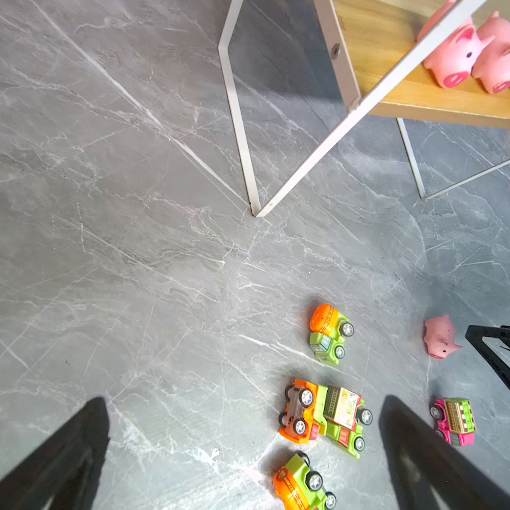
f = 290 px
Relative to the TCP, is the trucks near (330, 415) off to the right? Yes
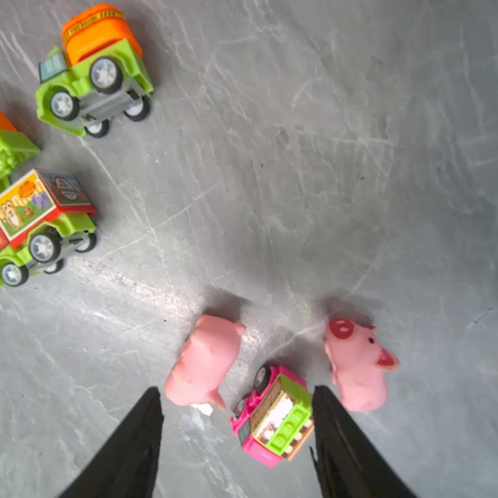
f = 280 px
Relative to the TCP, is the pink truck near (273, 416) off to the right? Yes
